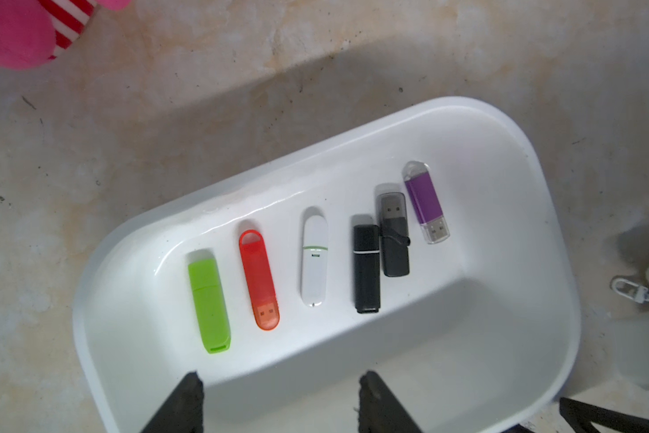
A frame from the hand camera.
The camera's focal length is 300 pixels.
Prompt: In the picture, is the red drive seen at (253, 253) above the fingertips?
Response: Yes

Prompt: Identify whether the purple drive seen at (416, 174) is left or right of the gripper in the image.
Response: Right

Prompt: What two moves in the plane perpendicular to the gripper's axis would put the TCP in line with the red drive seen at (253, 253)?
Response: Left by 1.0 inches, down by 0.9 inches

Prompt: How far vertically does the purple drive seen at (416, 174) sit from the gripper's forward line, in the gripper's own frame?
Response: Up by 0.7 inches

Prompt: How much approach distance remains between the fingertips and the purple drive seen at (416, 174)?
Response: 5.4 inches

